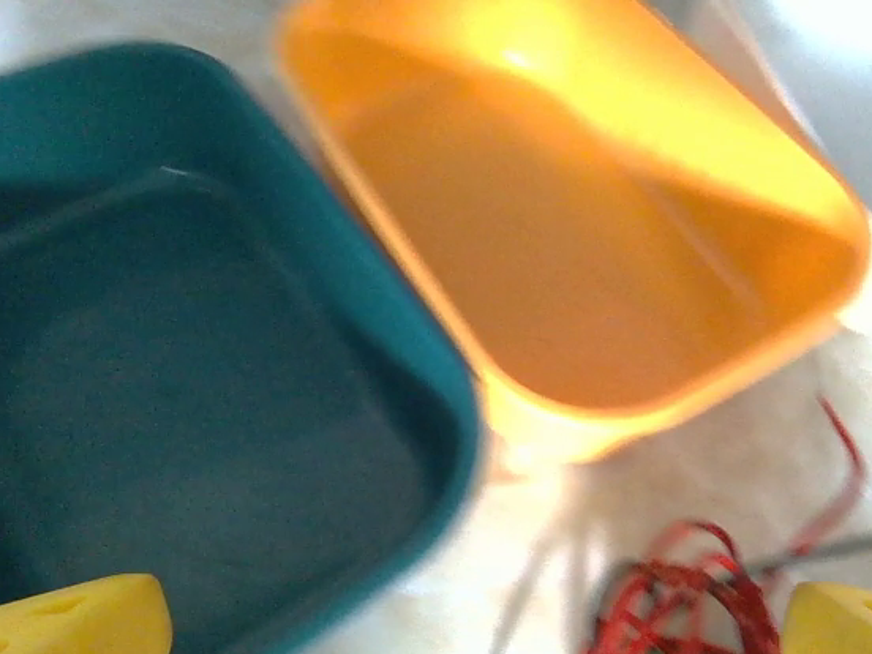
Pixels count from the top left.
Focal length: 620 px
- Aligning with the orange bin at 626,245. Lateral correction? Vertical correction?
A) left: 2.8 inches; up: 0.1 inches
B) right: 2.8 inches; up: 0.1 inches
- B
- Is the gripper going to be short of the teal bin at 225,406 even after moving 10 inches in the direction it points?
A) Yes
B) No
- B
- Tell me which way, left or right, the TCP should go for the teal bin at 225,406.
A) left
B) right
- A
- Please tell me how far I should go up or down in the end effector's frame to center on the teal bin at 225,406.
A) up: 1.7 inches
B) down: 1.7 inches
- B
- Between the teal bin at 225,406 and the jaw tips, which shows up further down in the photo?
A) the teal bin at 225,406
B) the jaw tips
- B
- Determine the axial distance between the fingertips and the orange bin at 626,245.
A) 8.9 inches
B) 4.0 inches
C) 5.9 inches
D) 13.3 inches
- A
